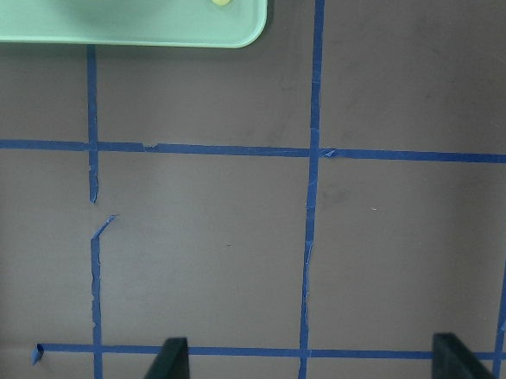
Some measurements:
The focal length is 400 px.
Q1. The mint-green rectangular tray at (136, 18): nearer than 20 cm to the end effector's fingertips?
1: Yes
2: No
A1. 2

